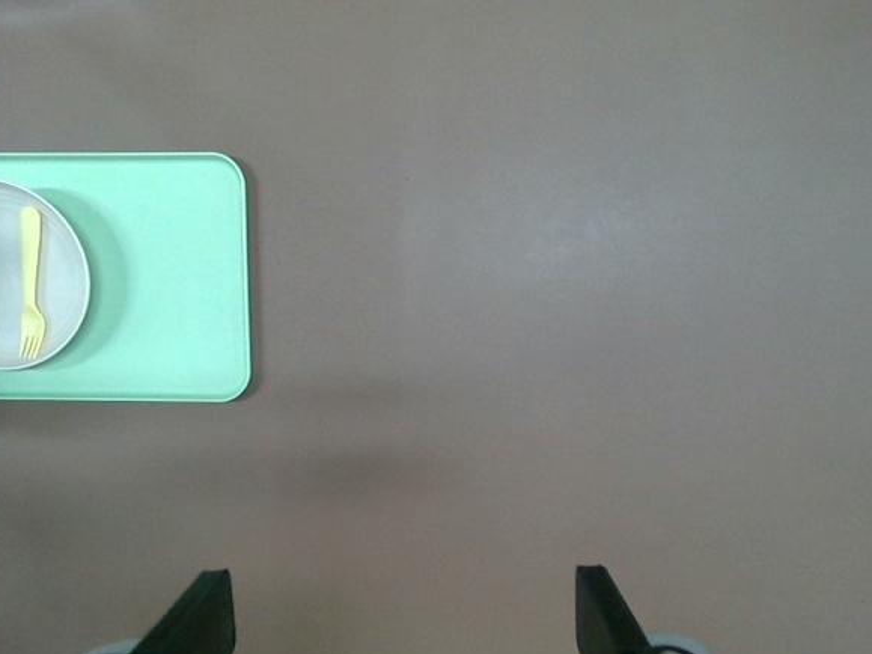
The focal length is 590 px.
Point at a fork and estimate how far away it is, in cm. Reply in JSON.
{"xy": [30, 287], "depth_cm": 63.2}
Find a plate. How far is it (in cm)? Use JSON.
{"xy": [65, 278], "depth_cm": 63.2}
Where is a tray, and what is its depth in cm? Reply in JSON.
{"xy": [167, 300], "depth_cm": 63.5}
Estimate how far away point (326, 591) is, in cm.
67.1
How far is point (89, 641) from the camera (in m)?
0.688
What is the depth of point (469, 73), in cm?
59.9
